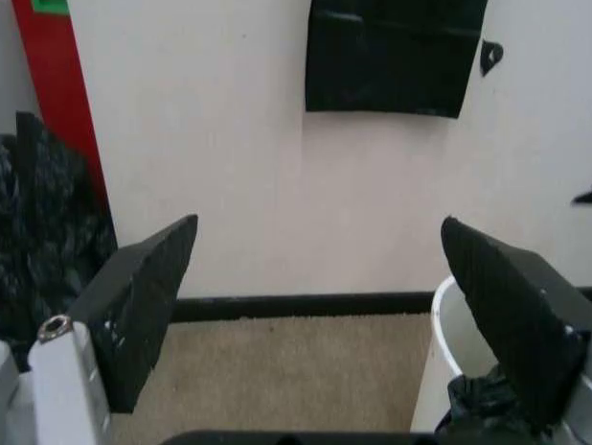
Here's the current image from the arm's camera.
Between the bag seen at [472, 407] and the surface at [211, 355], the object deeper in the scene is the surface at [211, 355].
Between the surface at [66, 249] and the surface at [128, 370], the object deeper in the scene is the surface at [66, 249].
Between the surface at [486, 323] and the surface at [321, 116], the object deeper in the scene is the surface at [321, 116].
